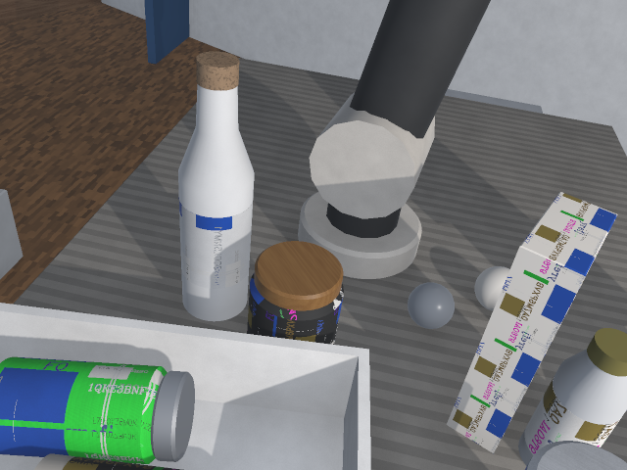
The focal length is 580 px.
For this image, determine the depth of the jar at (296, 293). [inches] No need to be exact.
16 inches

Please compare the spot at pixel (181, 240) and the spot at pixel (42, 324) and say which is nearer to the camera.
the spot at pixel (42, 324)

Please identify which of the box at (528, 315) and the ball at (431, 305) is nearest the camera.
the box

